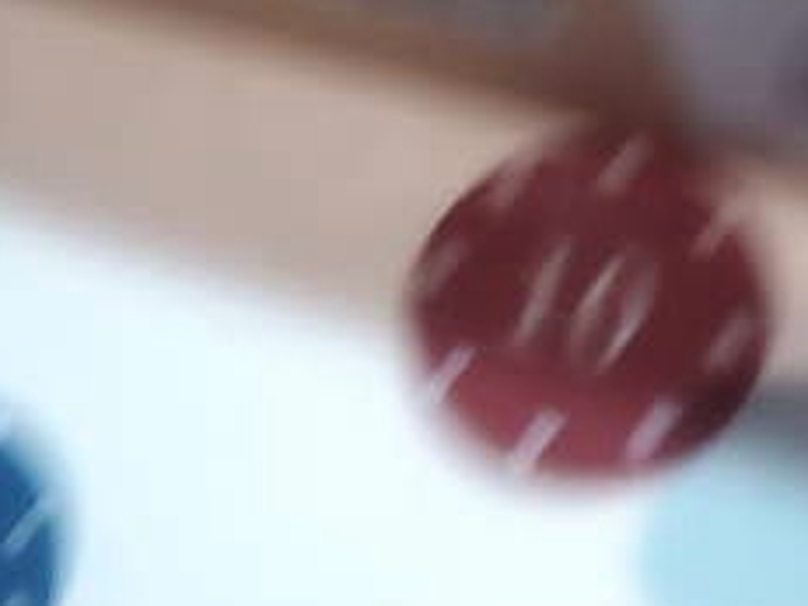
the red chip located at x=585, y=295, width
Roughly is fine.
4 cm
